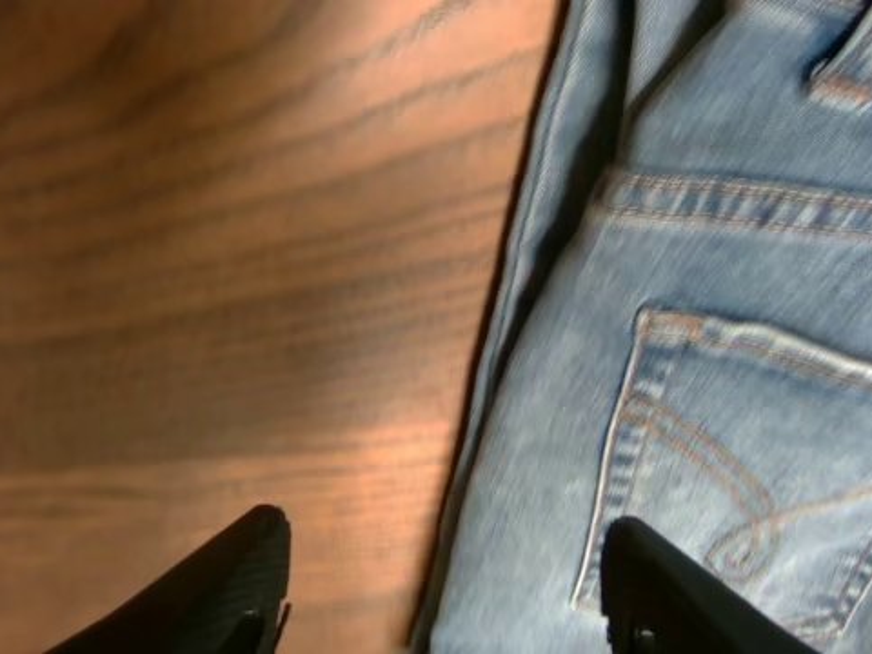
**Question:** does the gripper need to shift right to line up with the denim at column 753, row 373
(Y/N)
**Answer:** Y

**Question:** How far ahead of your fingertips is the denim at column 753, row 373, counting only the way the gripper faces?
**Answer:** 9 centimetres

